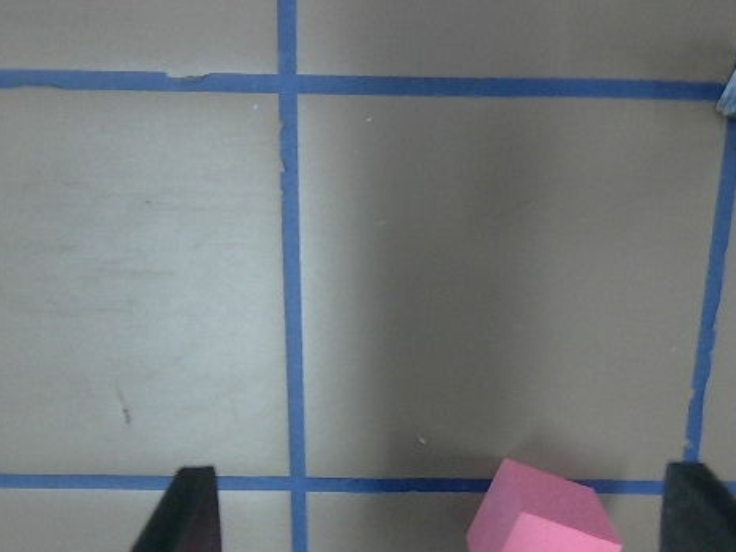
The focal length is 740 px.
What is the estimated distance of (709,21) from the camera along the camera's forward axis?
38.1 cm

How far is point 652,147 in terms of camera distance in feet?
1.304

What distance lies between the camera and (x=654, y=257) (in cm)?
41.2

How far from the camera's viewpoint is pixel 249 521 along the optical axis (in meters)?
0.460

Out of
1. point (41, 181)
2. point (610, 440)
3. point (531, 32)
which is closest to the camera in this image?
point (531, 32)

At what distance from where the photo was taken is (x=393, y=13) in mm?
385

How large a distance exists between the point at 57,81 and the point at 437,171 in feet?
0.679

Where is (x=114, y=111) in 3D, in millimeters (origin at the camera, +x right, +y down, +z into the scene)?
(-135, -88, 402)

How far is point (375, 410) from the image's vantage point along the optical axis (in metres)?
0.439

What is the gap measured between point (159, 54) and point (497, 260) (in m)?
0.212

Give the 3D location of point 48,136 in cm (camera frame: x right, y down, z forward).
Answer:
(-17.2, -7.5, 40.6)

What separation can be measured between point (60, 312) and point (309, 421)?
0.157 m

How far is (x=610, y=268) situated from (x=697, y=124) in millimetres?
89

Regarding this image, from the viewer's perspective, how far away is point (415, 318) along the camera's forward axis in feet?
1.393

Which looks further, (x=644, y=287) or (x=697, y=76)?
(x=644, y=287)

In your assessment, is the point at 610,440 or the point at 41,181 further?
the point at 610,440

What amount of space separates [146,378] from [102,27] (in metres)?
0.196

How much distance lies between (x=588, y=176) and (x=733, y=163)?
79mm

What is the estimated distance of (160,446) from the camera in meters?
0.449

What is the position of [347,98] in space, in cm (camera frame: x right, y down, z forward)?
(-1.1, -9.4, 39.6)

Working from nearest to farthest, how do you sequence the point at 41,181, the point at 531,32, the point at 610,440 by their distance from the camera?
the point at 531,32 < the point at 41,181 < the point at 610,440

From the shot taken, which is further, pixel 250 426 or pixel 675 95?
pixel 250 426

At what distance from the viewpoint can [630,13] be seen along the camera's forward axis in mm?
382
